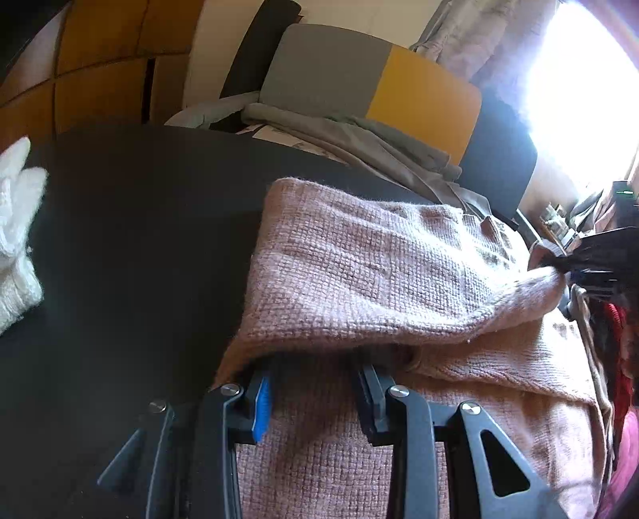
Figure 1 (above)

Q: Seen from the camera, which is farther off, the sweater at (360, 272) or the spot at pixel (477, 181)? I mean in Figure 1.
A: The spot at pixel (477, 181).
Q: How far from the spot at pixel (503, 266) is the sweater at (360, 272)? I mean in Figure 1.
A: Roughly 207 millimetres.
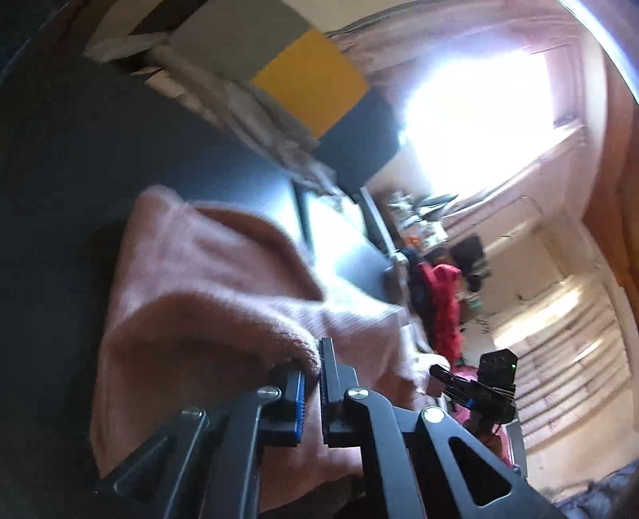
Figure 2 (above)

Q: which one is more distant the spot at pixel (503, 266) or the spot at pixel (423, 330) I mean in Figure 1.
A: The spot at pixel (503, 266).
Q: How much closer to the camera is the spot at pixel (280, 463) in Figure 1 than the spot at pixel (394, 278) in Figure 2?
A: 538 millimetres.
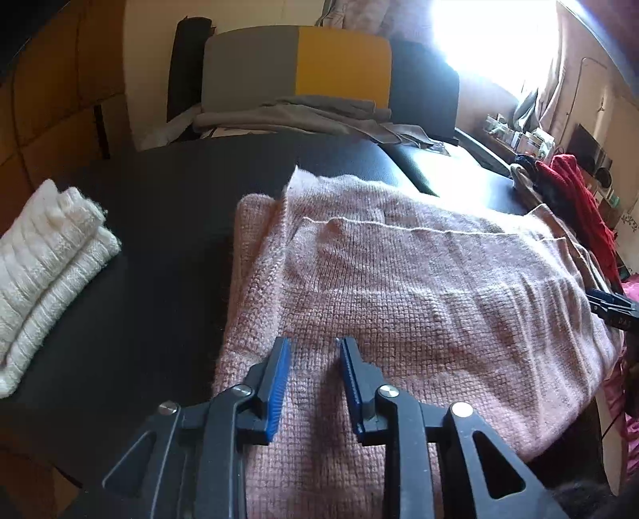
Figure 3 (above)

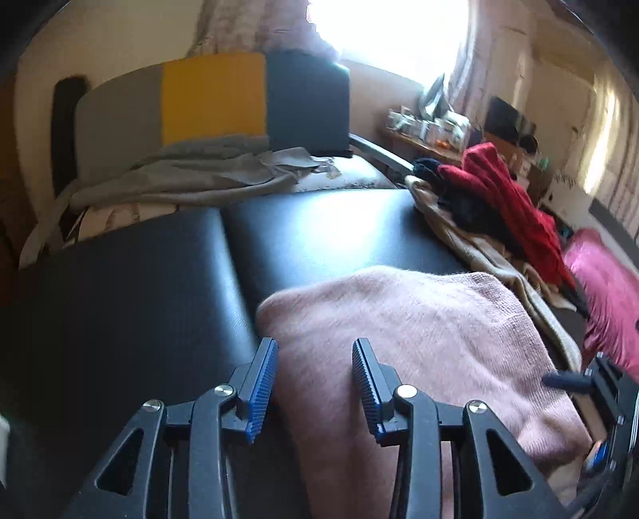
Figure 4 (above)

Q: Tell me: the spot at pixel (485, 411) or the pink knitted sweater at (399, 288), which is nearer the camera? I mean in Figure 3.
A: The spot at pixel (485, 411).
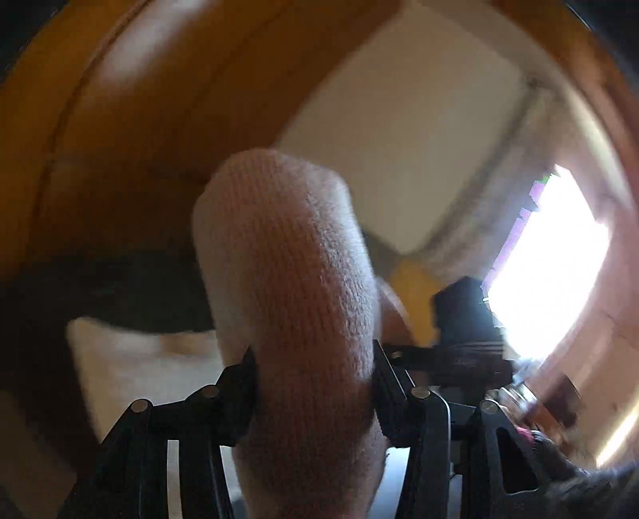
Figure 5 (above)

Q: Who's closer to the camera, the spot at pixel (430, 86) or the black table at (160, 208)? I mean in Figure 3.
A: The black table at (160, 208).
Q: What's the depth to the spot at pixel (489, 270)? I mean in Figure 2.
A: Roughly 2301 millimetres.
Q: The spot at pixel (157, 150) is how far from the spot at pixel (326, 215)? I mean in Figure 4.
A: Roughly 637 millimetres.
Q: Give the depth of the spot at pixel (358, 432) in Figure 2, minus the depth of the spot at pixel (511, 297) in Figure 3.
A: -78 millimetres.
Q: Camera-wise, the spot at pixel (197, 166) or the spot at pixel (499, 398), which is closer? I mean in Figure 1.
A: The spot at pixel (499, 398).
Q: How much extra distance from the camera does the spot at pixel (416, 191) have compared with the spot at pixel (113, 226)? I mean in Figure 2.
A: Roughly 1336 millimetres.
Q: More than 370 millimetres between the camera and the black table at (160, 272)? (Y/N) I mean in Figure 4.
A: N.
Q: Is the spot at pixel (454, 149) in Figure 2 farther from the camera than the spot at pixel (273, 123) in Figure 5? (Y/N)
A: Y.
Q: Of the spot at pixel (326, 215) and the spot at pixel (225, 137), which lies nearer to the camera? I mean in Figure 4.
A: The spot at pixel (326, 215).
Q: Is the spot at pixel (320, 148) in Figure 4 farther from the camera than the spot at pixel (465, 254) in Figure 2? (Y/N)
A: N.
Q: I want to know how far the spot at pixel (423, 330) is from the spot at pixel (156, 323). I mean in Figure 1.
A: Roughly 137 millimetres.
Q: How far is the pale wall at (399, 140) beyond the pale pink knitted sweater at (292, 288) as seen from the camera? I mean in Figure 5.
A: Roughly 913 millimetres.
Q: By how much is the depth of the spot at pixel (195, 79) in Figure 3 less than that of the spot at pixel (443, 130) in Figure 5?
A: 264 millimetres.
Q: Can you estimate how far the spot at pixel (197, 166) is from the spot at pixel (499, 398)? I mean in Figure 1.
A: Roughly 344 millimetres.
